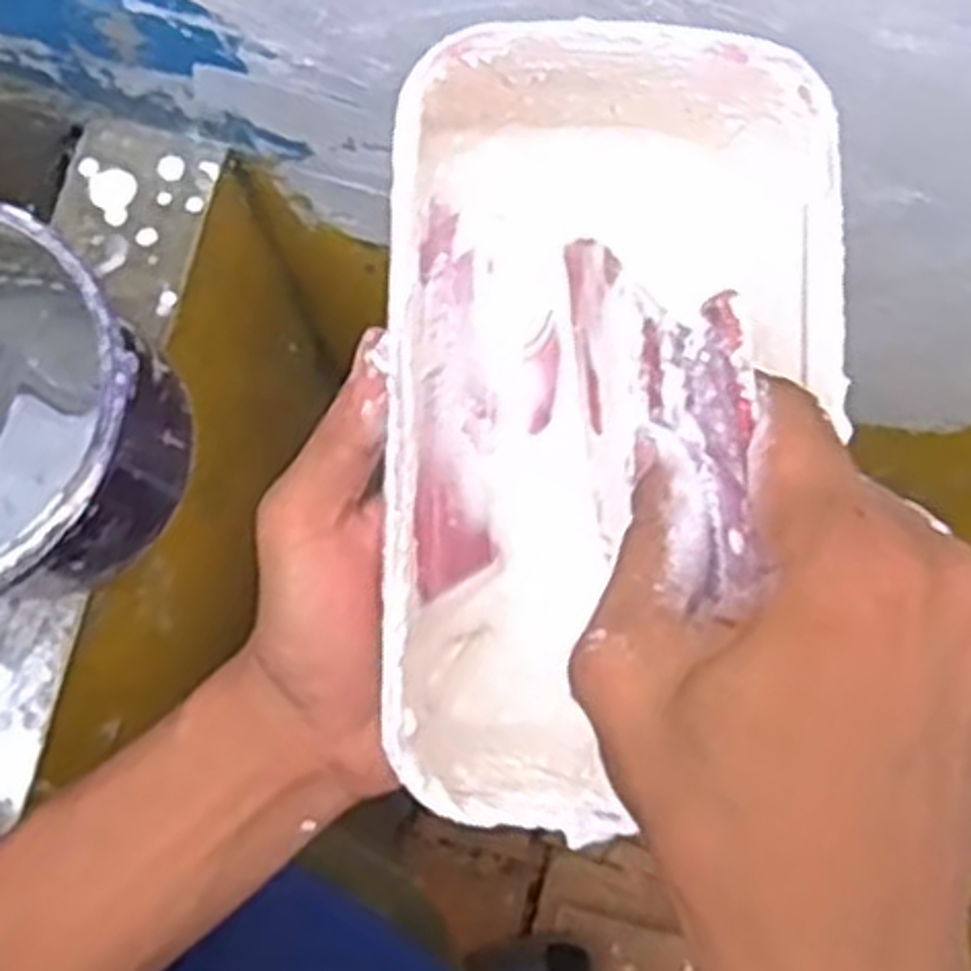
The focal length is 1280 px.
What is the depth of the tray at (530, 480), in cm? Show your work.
Opposite edges: (611, 19), (591, 846)
Actual size ≈ 21.6 cm
Size in pixels = √((611 − 591)² + (846 − 19)²) = 827 px
Distance from the camera = focal length × actual size / size in pixels = 1280 × 21.6 / 827 = 33.4 cm
